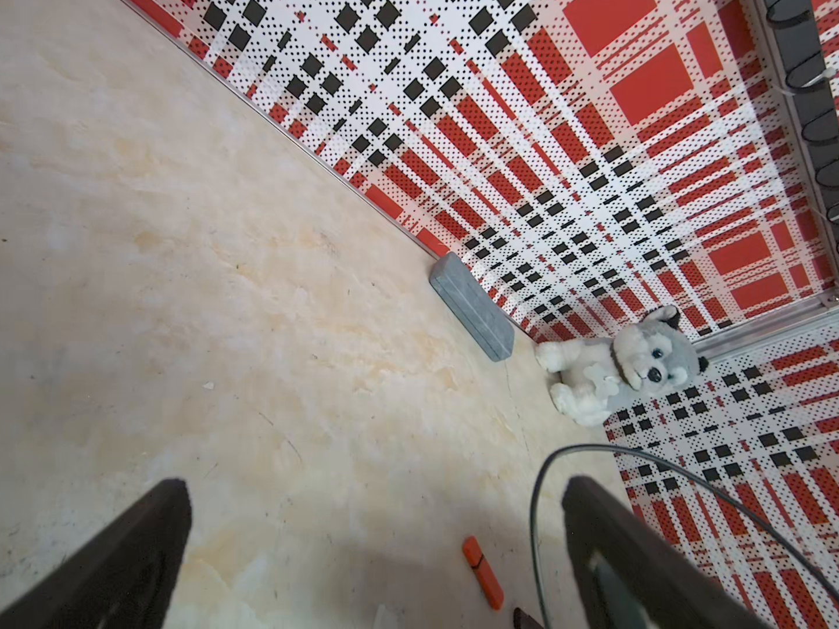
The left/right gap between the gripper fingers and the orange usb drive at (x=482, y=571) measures 4.0 in to the right.
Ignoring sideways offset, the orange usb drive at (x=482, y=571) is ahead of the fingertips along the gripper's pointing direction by 5.8 in.
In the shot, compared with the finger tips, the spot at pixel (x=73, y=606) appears lower.
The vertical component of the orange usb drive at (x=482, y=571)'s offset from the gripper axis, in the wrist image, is 12.1 in down.
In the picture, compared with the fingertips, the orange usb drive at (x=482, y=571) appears lower.
